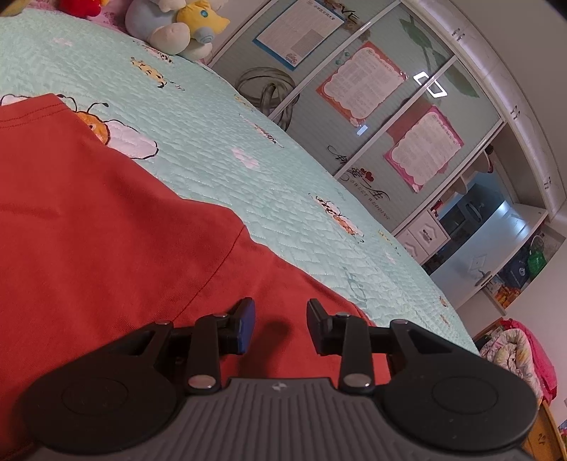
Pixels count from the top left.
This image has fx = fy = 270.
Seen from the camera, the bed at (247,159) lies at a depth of 366 mm.
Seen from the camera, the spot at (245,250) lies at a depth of 162 mm.
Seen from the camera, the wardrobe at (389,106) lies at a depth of 1704 mm.
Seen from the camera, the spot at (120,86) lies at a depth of 232 mm.
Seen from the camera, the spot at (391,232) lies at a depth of 2060 mm.
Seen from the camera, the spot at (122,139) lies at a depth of 169 mm.
